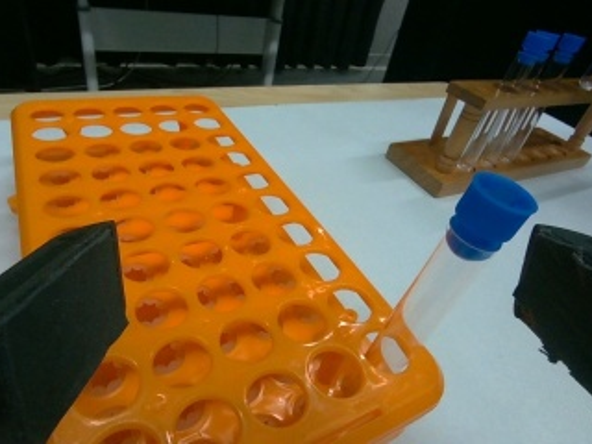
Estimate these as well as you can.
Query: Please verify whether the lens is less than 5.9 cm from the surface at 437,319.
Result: No
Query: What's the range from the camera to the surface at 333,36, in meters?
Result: 2.439 m
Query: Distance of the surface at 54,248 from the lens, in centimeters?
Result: 6.9 cm
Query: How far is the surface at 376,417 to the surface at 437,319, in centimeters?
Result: 3.6 cm
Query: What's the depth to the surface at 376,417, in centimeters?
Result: 12.5 cm
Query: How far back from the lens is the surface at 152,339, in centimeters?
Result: 12.9 cm
